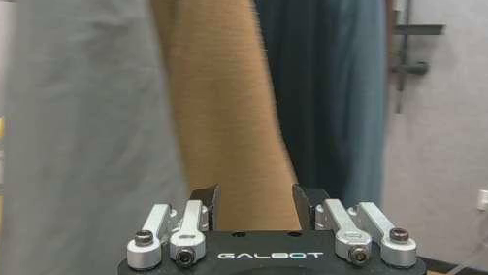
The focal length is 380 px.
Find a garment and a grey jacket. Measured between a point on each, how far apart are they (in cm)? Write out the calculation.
Garment: pixel (233, 149), depth ≈ 26.3 cm
Grey jacket: pixel (91, 153), depth ≈ 18.4 cm
Difference in the image plane ≈ 6.8 cm
Depth difference = 26.3 - 18.4 = 7.9 cm
Total distance = √(difference in the image plane² + depth difference²) = √(6.8² + 7.9²) = 10.4 cm
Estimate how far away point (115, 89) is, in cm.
19.6
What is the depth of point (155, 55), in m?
0.227
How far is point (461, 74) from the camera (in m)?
1.573
